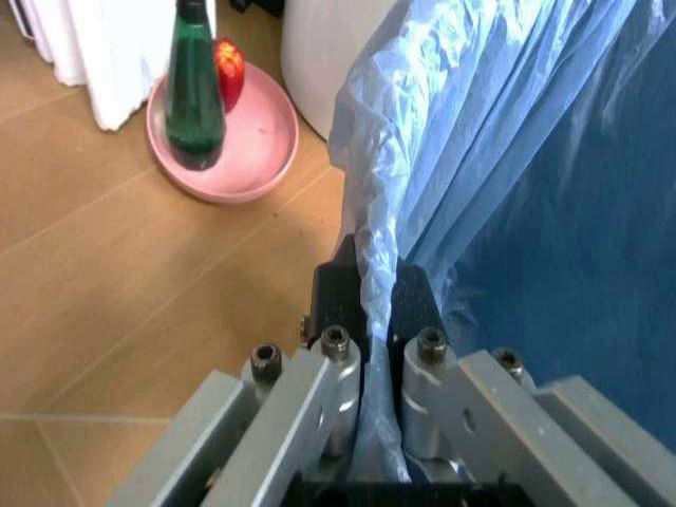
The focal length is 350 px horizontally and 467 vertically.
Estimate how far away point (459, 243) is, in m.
0.235
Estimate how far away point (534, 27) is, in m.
0.155
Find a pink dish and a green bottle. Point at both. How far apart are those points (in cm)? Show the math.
Pink dish: pixel (251, 164), depth ~ 51.9 cm
Green bottle: pixel (195, 116), depth ~ 43.3 cm
Offset in the image plane ~ 5.8 cm
Depth offset = 51.9 - 43.3 = 8.6 cm
Distance = sqrt(offset in the image plane**2 + depth offset**2) = sqrt(5.8**2 + 8.6**2) = 10.4 cm
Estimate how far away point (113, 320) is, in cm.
38.5
